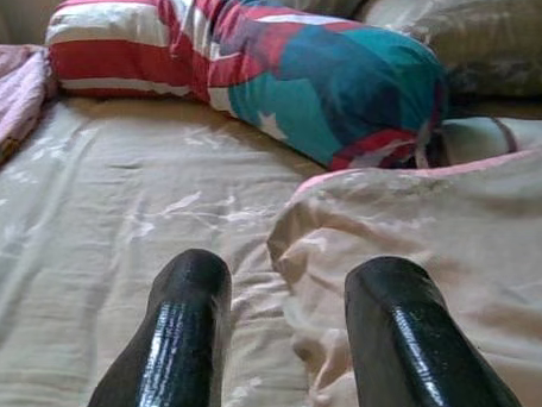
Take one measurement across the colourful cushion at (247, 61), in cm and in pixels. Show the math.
Actual size: about 19.8 cm
Edge pixels: (233, 116), (264, 0)
Size in pixels = sqrt((264 - 233)^2 + (116 - 0)^2) = 120 px
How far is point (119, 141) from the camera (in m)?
0.874
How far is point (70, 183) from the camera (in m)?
0.785
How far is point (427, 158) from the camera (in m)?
0.684
